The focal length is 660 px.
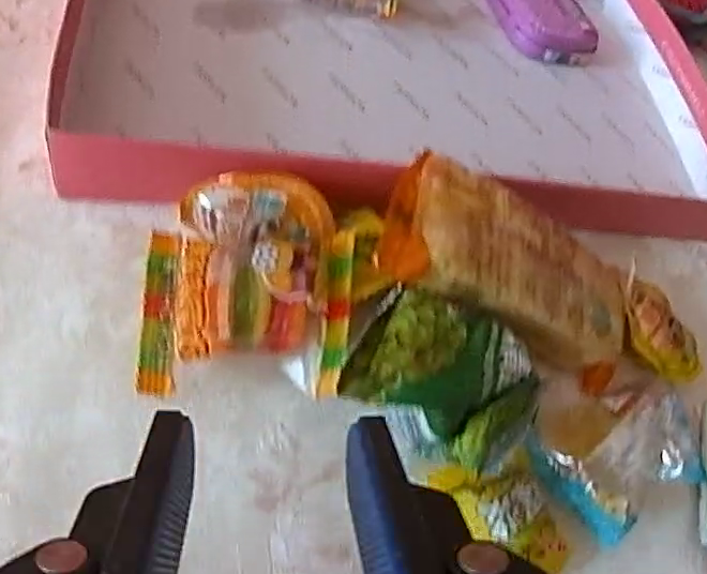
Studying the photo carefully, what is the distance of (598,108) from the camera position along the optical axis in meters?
0.285

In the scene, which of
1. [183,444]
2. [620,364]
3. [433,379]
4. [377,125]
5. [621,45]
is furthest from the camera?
[621,45]

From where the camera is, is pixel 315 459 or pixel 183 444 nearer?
pixel 183 444

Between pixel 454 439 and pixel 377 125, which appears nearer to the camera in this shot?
pixel 454 439

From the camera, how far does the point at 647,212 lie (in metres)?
0.232

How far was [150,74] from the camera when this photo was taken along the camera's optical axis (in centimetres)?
22.4

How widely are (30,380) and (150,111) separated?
104 mm

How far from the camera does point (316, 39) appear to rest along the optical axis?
255 mm

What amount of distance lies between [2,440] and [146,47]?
15.5cm

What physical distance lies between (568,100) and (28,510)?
0.268m

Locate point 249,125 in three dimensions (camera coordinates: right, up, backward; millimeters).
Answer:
(-36, 57, -224)

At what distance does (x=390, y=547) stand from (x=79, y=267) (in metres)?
0.137

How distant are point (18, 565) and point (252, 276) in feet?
0.357

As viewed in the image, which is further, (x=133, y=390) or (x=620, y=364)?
(x=620, y=364)

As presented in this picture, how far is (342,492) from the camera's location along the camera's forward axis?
0.173 metres

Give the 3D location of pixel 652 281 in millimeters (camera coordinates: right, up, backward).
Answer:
(121, 1, -244)

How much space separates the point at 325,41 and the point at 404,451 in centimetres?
16.6

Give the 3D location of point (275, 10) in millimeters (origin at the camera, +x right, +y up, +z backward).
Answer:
(-31, 117, -258)

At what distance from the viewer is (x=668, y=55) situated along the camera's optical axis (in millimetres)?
294

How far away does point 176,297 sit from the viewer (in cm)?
17.0

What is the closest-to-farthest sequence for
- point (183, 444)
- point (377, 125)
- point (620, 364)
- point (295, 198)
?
point (183, 444) → point (295, 198) → point (620, 364) → point (377, 125)

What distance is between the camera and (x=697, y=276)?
253mm

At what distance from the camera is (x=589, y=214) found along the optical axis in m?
0.229
